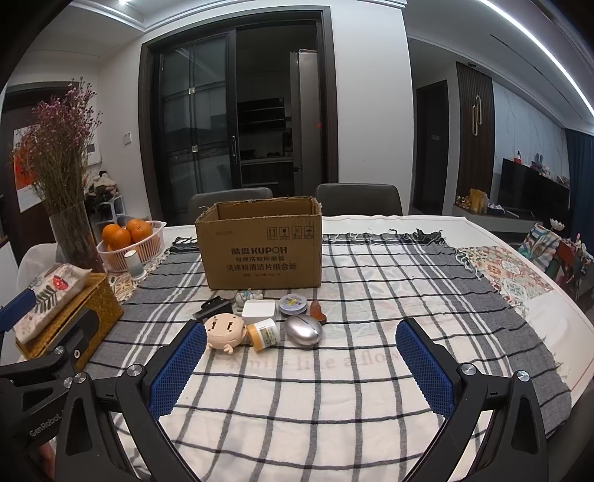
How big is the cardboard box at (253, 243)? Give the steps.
Real size ~ 23.0 cm
Edges: (198, 244), (321, 242)
Apparent size = sqrt((321 - 198)**2 + (244 - 242)**2) = 123 px
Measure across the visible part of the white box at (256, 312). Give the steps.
Real size ~ 5.7 cm
Edges: (242, 312), (276, 312)
Apparent size = 276 - 242 = 34 px
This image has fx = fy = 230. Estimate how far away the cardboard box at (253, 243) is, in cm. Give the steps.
Depth = focal length * real size / apparent size = 230 * 23.0 / 123 = 43.0 cm
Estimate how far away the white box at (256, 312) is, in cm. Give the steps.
Depth = focal length * real size / apparent size = 230 * 5.7 / 34 = 38.6 cm
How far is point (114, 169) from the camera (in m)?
1.436
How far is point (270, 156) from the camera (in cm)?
352.8
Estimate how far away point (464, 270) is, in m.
0.472
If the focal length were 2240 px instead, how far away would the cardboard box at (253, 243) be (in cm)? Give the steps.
Depth = focal length * real size / apparent size = 2240 * 23.0 / 123 = 418.9 cm
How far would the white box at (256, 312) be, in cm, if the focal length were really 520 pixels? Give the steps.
Depth = focal length * real size / apparent size = 520 * 5.7 / 34 = 87.2 cm
